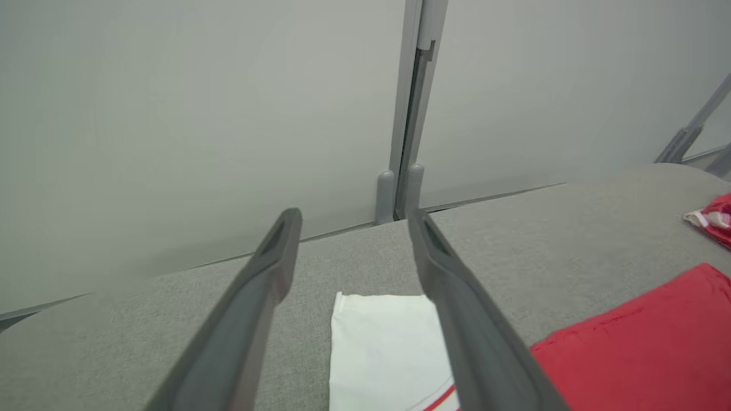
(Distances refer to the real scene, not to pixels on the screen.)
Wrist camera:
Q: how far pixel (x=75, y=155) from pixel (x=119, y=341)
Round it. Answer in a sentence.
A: Measured point to point, pixel (x=75, y=155) and pixel (x=119, y=341) are 13 inches apart.
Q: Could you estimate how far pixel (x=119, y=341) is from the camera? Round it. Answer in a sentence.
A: Along the camera's viewing axis, pixel (x=119, y=341) is 10 inches out.
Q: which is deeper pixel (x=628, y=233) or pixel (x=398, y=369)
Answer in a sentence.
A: Of pixel (x=628, y=233) and pixel (x=398, y=369), the one sitting further away is pixel (x=628, y=233).
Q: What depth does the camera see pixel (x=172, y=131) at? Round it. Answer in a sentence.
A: Pixel (x=172, y=131) has a depth from the camera of 17 inches.
